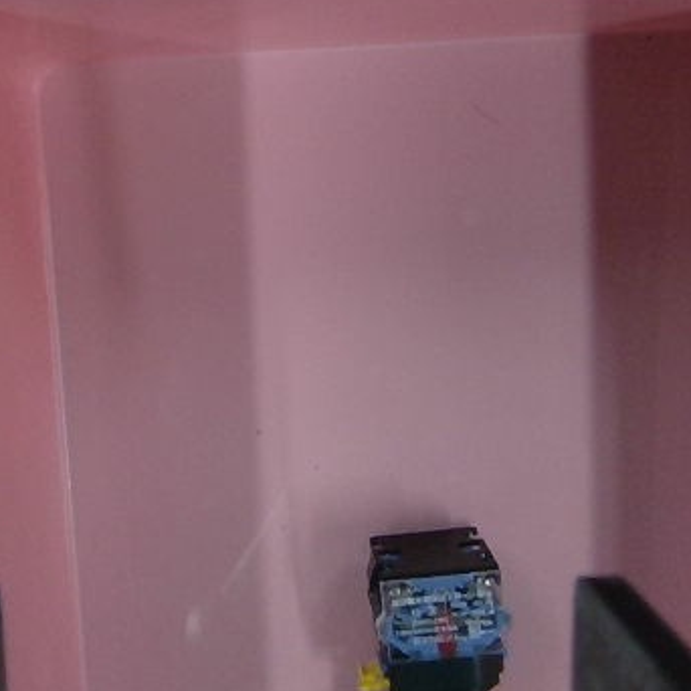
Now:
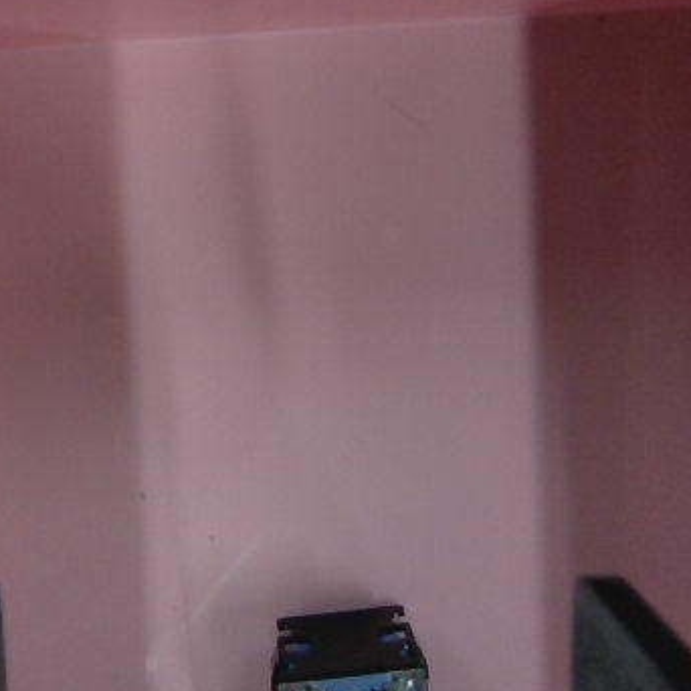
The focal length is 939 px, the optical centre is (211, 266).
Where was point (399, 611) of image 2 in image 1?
[473, 531]
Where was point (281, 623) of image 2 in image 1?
[374, 540]
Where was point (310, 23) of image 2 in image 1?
[408, 38]
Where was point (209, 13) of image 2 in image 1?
[333, 31]
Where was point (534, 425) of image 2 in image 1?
[588, 375]
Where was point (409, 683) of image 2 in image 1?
[486, 583]
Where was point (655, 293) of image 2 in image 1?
out of view
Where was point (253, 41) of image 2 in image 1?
[360, 53]
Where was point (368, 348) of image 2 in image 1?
[450, 309]
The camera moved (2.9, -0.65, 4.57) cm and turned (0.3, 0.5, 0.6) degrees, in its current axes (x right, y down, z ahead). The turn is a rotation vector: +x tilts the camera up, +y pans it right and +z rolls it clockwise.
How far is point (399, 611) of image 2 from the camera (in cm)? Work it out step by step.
Match in image 1: (473, 531)
Lens distortion: small
Corrected for the turn = (473, 531) rotated by (-0.3, -0.5, -0.6) degrees = (467, 533)
Disparity in y = 533 - 611 = -78 px
Pixels from centre = 533 - 266 = 267 px
Depth = (focal length · move down - pixels from centre · move ahead) / disparity = (939 · (-0.65) - 267 · 4.57) / (-78) = (-610.35 - 1220.19) / (-78) = -1830.54 / (-78) = 23.5 cm
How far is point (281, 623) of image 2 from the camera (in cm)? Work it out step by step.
Match in image 1: (374, 540)
Lens distortion: small
Corrected for the turn = (374, 540) rotated by (-0.3, -0.5, -0.6) degrees = (369, 543)
Disparity in x = 369 - 281 = 88 px
Pixels from centre = 369 - 211 = 158 px
Depth = (focal length · move right - pixels from centre · move ahead) / disparity = (939 · 2.9 - 158 · 4.57) / 88 = (2723.1 - 722.06) / 88 = 2001.04 / 88 = 22.7 cm
